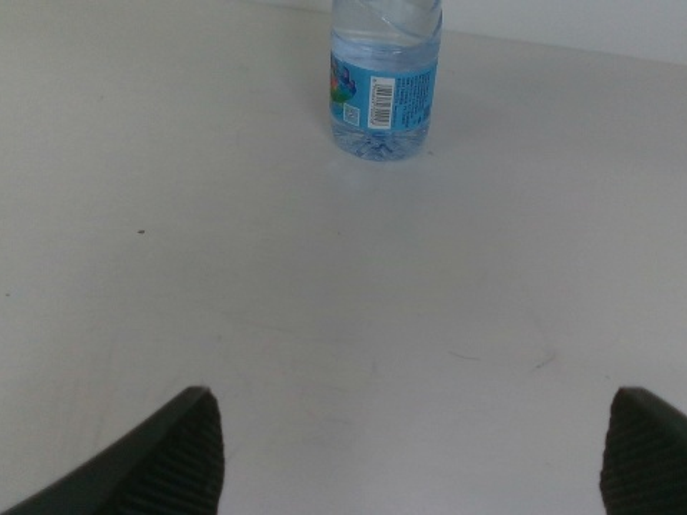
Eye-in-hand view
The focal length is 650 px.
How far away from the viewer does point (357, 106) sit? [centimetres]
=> I'd say 37.8 centimetres.
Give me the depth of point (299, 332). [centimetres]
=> Point (299, 332) sits about 29.5 centimetres away.
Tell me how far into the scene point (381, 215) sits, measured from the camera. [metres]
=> Estimated at 0.363 metres.
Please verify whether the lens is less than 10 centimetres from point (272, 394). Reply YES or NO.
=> NO
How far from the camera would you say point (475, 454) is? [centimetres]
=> Depth: 25.2 centimetres.
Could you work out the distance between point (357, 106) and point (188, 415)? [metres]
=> roughly 0.300 metres
